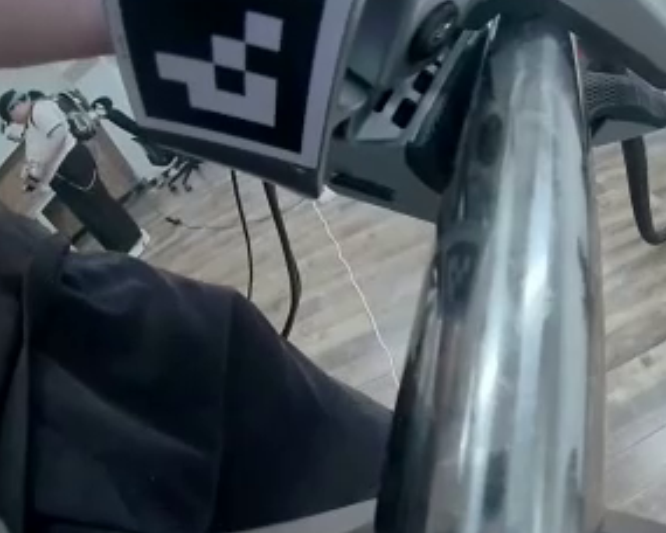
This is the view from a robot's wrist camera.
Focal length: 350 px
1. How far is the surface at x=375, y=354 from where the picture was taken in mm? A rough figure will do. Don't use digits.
One thousand one hundred nine millimetres.
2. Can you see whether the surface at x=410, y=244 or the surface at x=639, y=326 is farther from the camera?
The surface at x=410, y=244.
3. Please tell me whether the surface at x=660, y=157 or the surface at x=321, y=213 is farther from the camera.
The surface at x=321, y=213.
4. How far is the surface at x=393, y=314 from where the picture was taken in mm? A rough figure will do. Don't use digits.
One thousand one hundred eighty-nine millimetres.
